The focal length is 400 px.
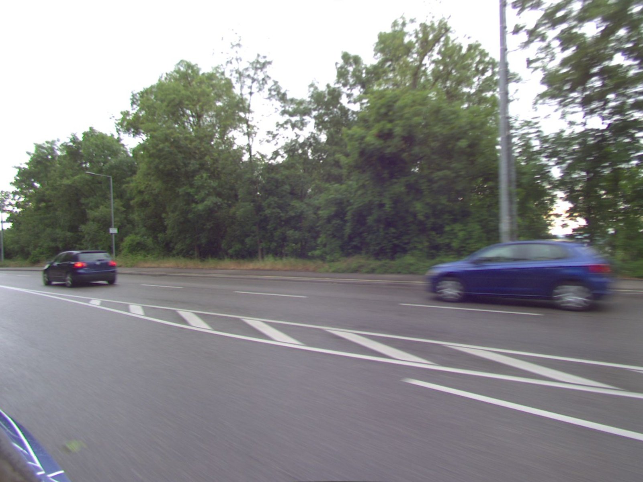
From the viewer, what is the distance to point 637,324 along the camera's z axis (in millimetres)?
7095

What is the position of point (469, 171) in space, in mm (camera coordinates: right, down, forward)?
(6045, -2749, 16019)

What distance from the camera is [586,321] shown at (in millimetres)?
7334

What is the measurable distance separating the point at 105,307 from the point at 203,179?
1654 centimetres

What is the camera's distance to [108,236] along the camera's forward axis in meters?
40.6

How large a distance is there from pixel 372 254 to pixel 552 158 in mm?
8148

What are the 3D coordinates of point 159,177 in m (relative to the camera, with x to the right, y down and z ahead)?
(-10.95, -4.18, 27.80)

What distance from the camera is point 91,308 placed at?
34.1 feet

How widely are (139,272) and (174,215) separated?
9724mm

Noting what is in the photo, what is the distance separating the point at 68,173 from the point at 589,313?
47.2 metres

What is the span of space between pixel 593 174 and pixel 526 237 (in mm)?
3740

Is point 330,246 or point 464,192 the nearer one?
point 464,192

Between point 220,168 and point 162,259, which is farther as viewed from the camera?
point 162,259

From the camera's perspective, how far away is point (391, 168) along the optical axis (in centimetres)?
1734

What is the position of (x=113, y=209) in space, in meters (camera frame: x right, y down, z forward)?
(-18.80, -2.83, 37.28)

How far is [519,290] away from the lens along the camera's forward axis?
8.39 meters

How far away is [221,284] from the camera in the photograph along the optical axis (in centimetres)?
1669

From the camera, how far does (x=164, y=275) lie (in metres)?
22.7

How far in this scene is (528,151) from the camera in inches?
520

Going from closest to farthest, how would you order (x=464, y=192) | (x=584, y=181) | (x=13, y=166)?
(x=584, y=181) → (x=464, y=192) → (x=13, y=166)

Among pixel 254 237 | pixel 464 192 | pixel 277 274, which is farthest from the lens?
pixel 254 237

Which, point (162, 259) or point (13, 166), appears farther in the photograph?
point (13, 166)

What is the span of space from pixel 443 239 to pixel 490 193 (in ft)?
10.4
